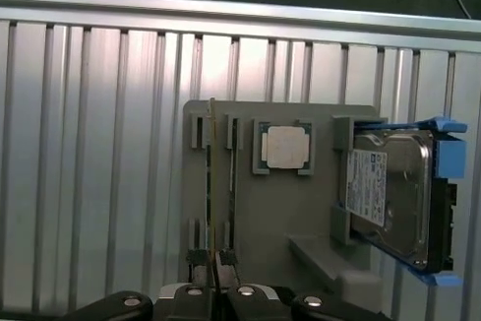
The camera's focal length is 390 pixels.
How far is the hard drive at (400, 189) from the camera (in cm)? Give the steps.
True span ~ 10.0 cm
Edges: (398, 258), (403, 130)
Span in pixels = sqrt((403 - 398)**2 + (258 - 130)**2) = 128 px
Depth = focal length * true span / span in pixels = 390 * 10.0 / 128 = 30.5 cm
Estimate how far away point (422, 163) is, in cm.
27.3
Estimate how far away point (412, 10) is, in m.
1.27
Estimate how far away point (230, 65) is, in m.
0.42
